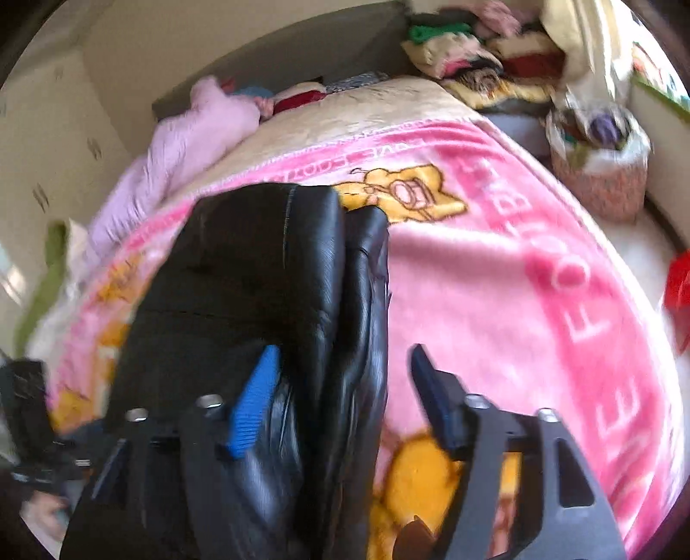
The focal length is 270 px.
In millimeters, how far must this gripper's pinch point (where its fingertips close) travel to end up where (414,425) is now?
66

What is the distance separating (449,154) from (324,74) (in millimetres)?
1537

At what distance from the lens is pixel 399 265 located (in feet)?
0.759

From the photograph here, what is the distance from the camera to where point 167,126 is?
2.457 feet

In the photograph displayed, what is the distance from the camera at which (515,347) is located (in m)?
0.150

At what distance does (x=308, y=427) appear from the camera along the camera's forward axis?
0.105 m

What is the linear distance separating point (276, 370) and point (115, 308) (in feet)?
1.667

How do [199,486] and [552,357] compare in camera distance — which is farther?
[552,357]

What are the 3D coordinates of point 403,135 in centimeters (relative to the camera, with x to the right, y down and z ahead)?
(11.7, -28.8, 45.4)

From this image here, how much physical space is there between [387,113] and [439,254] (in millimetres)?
646

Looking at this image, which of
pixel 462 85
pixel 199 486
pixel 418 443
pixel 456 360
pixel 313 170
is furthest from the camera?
pixel 462 85

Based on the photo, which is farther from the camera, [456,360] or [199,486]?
[456,360]

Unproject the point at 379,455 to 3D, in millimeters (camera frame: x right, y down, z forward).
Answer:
(22, 103, 132)

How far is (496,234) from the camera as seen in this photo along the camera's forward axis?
20.6cm

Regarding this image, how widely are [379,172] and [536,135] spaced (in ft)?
3.818

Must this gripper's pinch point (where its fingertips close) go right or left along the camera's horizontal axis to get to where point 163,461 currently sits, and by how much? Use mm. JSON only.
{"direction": "left", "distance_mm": 52}

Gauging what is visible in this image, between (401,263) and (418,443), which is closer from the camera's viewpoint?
(418,443)

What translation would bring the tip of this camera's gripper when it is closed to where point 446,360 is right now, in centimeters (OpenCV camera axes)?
(6.8, 1.6, 3.4)

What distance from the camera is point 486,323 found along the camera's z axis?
6.69 inches

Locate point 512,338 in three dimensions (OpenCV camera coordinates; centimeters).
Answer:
(11.8, 3.9, 15.5)

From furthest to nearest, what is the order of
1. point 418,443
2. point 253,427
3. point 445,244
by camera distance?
point 445,244
point 418,443
point 253,427

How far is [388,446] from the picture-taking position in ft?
0.443

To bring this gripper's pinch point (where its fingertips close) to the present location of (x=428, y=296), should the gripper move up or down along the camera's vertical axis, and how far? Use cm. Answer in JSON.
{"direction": "up", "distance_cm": 2.6}

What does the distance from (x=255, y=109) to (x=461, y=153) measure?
46.05 inches

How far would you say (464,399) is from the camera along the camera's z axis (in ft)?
0.243

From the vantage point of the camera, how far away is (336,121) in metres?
0.741

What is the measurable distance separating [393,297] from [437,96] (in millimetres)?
835
